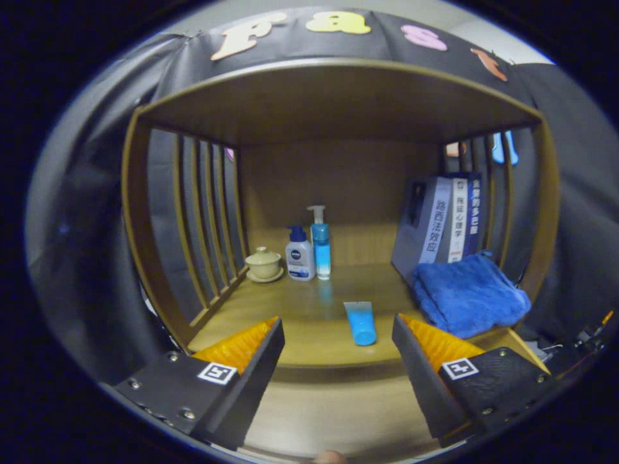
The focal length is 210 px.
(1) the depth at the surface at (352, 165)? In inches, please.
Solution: 19 in
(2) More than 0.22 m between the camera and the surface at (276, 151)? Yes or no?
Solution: Yes
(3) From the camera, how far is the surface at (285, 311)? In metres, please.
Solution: 0.34 m
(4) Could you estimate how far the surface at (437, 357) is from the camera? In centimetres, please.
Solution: 7 cm
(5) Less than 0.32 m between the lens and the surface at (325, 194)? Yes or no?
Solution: No
